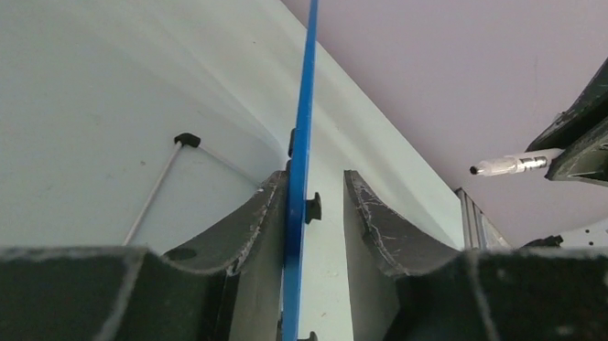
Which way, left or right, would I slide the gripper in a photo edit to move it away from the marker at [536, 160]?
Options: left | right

left

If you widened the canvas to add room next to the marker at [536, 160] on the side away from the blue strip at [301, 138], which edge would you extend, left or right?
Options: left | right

right

